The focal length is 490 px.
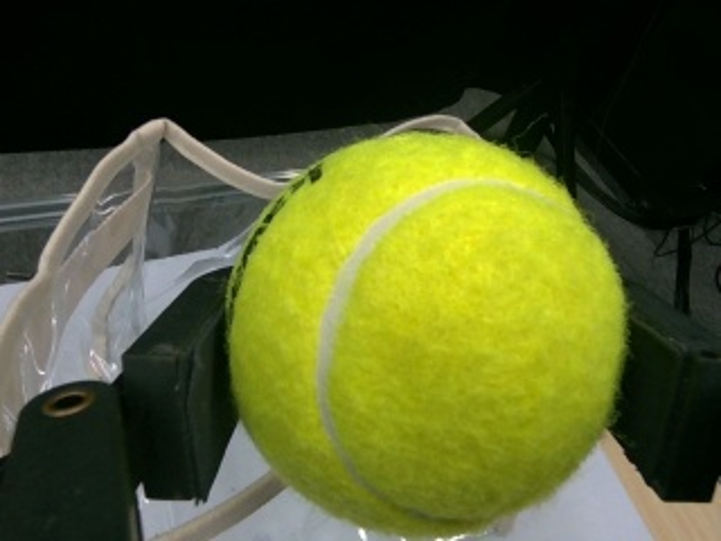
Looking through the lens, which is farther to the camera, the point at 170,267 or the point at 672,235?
the point at 672,235

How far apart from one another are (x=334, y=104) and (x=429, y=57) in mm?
292

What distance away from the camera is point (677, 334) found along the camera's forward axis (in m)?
0.073

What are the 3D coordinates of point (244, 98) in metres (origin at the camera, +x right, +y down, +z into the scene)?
(-0.300, -0.447, 1.270)

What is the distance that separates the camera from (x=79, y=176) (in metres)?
1.277

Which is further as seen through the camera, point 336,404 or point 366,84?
point 366,84

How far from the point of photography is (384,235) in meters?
0.061

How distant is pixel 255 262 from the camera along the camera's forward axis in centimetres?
7.2

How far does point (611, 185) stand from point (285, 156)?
1.043 m

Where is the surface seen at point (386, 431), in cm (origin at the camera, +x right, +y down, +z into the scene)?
(0.3, 2.1, 6.2)

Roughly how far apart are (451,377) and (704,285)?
5.465 ft

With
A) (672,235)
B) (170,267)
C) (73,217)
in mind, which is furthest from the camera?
(672,235)

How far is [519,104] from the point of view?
54.83 inches

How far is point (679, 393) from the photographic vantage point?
2.72 inches

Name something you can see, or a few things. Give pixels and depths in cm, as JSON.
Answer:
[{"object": "tennis ball", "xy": [420, 332], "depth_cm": 5.9}]

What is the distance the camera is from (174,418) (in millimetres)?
68

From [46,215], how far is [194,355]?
4.471 feet

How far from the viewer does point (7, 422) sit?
0.140 m
